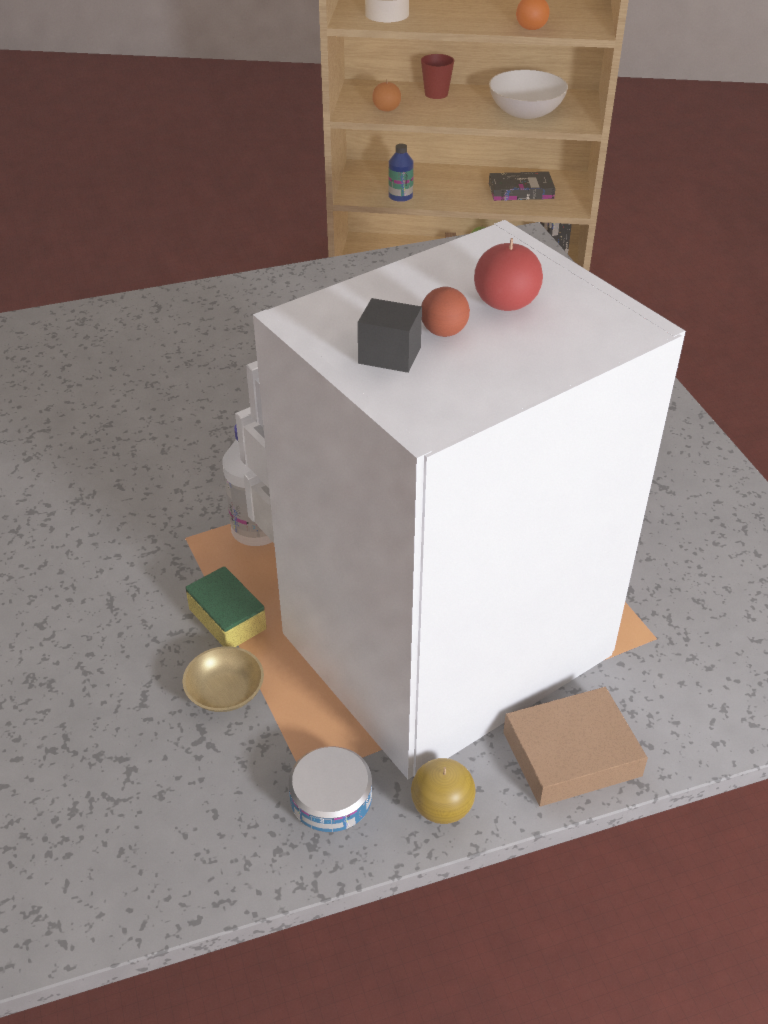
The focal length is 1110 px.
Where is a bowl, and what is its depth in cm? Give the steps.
Pixel: (223, 678)
Endpoints: (183, 679), (263, 679)
Span in pixels = 263 - 183 = 80 px
Real span ~ 8.9 cm
Depth = focal length * real span / span in pixels = 1110 * 8.9 / 80 = 123.5 cm
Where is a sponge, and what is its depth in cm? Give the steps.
Pixel: (226, 607)
Endpoints: (200, 579), (253, 636)
Span in pixels = sqrt((253 - 200)**2 + (636 - 579)**2) = 78 px
Real span ~ 9.5 cm
Depth = focal length * real span / span in pixels = 1110 * 9.5 / 78 = 135.2 cm
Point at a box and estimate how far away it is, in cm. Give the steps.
Pixel: (574, 746)
Endpoints: (517, 761), (630, 728)
Span in pixels = sqrt((630 - 517)**2 + (761 - 728)**2) = 118 px
Real span ~ 12.5 cm
Depth = focal length * real span / span in pixels = 1110 * 12.5 / 118 = 117.6 cm
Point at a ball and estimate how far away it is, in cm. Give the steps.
Pixel: (445, 311)
Endpoints: (445, 287), (445, 336)
Span in pixels = 336 - 287 = 49 px
Real span ~ 4.2 cm
Depth = focal length * real span / span in pixels = 1110 * 4.2 / 49 = 95.1 cm
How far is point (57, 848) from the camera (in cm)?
110.5
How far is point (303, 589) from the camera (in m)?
1.190
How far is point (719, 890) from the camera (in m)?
1.739
